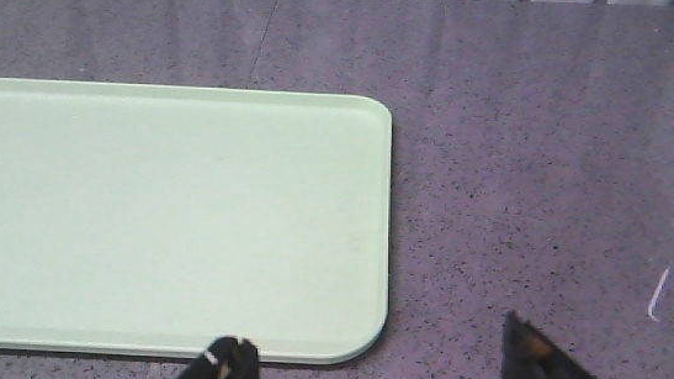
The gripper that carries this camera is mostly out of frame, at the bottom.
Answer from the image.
The tray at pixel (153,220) sits 0.314 meters from the gripper's fingertips.
